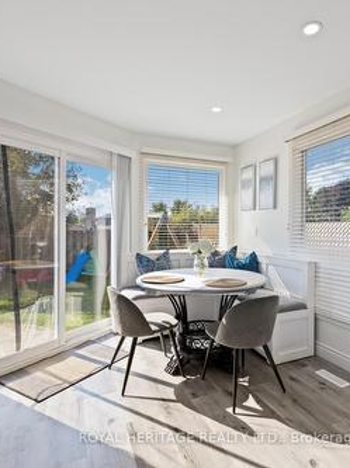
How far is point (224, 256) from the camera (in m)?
3.980
